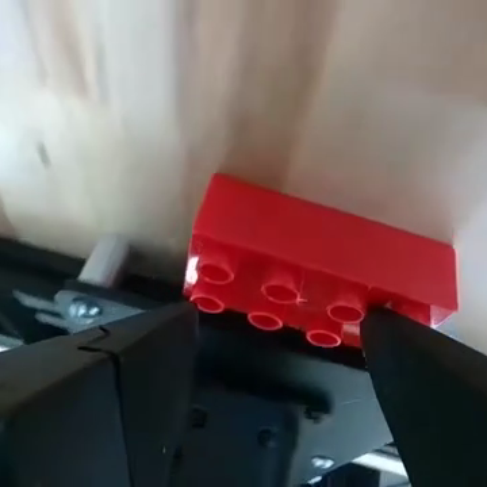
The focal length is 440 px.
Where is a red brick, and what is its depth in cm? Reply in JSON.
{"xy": [323, 275], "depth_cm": 9.6}
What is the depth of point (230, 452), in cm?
13.0
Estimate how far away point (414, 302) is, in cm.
9.6
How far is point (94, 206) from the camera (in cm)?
12.4
